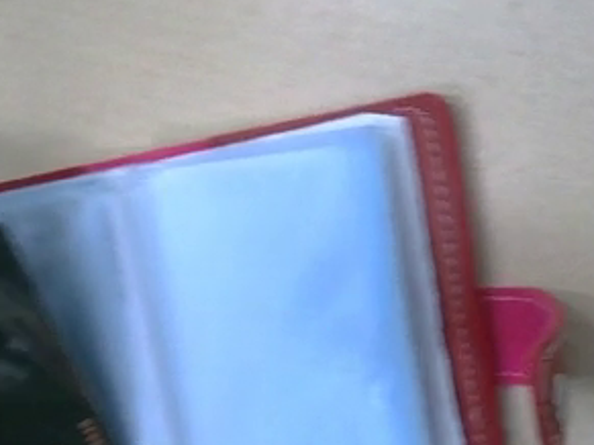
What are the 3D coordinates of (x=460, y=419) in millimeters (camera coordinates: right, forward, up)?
(35, 185, -42)

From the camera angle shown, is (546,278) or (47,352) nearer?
(546,278)

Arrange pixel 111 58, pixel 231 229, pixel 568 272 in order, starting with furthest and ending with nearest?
pixel 111 58
pixel 231 229
pixel 568 272

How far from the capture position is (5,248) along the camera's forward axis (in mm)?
215

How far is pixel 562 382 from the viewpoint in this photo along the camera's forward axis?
0.181m

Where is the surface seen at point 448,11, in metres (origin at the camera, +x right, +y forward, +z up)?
(0.030, 0.180, 0.041)

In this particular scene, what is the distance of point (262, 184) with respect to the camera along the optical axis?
196 mm

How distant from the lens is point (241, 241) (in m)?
0.200

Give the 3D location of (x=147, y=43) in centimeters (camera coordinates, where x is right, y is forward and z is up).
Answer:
(-3.6, 21.7, 4.2)

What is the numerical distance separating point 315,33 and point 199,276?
0.061 metres

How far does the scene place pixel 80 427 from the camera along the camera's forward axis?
0.226 meters

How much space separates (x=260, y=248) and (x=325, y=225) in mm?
18

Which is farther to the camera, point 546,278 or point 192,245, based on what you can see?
point 192,245

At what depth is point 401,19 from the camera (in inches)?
7.30

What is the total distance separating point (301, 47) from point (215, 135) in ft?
0.100

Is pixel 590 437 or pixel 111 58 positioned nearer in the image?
pixel 590 437

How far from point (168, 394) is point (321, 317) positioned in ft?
0.168

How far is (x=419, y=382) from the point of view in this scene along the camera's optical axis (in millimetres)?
183

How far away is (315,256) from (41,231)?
3.13 inches

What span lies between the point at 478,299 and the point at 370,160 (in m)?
0.036

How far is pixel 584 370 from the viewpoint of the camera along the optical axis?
0.178 meters

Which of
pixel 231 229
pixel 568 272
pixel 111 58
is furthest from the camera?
pixel 111 58

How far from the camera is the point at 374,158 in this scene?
7.15 inches
